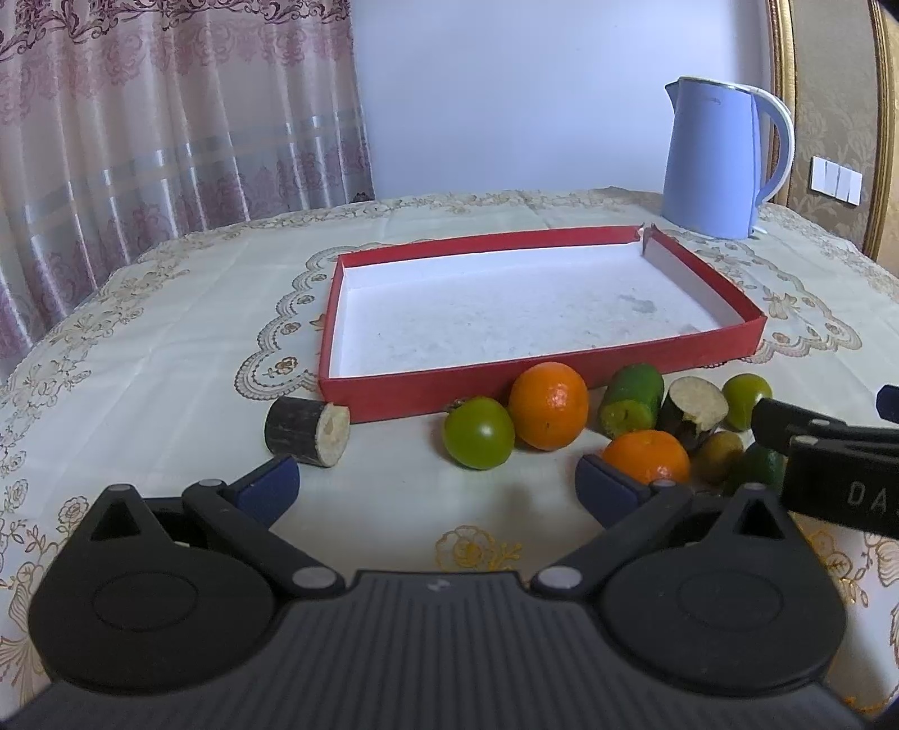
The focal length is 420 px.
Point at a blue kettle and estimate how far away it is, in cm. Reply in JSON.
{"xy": [716, 191], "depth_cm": 44.6}
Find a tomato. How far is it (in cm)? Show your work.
Pixel: (478, 432)
Edge pixels: (447, 450), (511, 418)
Apparent span = sqrt((511 - 447)^2 + (450 - 418)^2) = 72 px
Real span: about 3.4 cm
Depth = focal length * real span / apparent span = 420 * 3.4 / 72 = 19.8 cm
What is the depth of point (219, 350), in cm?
31.4
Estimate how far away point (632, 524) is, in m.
0.074
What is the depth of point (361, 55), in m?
1.062
